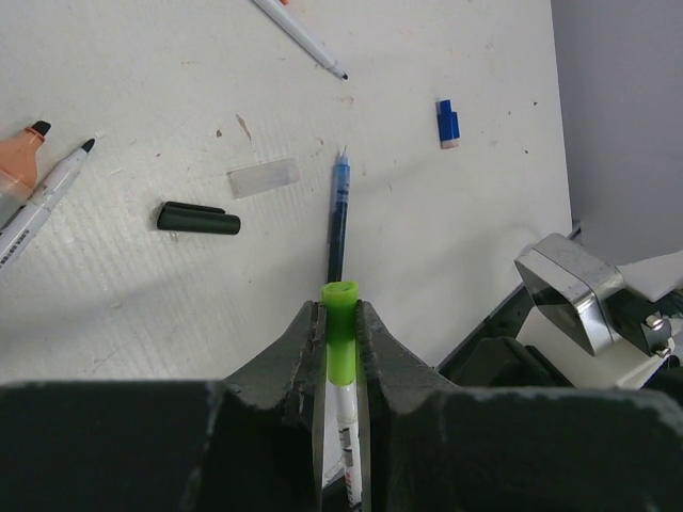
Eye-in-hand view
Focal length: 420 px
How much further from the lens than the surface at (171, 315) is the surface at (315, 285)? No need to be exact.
around 6 cm
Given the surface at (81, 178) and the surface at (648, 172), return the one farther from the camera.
the surface at (648, 172)
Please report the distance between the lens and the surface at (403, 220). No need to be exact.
around 33 cm
